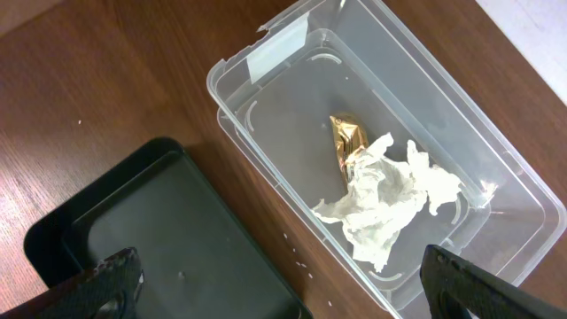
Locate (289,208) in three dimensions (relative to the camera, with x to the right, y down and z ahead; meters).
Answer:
(0.006, 0.059, 0.348)

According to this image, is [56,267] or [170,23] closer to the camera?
[56,267]

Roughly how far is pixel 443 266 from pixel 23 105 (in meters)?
0.455

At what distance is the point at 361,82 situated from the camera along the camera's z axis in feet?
1.216

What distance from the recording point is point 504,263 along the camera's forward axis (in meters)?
0.268

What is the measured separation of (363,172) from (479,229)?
176 millimetres

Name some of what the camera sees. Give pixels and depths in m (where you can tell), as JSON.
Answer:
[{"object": "shallow black tray", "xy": [168, 231], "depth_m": 0.334}, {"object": "gold wrapper", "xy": [348, 141], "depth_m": 0.333}, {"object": "clear tub", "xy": [265, 61]}]

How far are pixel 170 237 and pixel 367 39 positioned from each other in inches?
12.78

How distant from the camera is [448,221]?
355 mm

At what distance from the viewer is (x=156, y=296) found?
32.5 cm

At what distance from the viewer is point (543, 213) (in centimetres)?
27.5

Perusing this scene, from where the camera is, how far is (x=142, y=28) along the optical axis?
365mm

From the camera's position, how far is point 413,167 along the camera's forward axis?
13.39 inches

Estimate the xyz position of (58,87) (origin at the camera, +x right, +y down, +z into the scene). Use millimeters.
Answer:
(-276, -89, 349)

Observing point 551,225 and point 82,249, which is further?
point 82,249

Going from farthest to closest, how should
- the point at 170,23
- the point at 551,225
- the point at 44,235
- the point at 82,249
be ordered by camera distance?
1. the point at 170,23
2. the point at 82,249
3. the point at 44,235
4. the point at 551,225

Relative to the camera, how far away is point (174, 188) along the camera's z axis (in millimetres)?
340

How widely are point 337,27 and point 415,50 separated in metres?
0.105
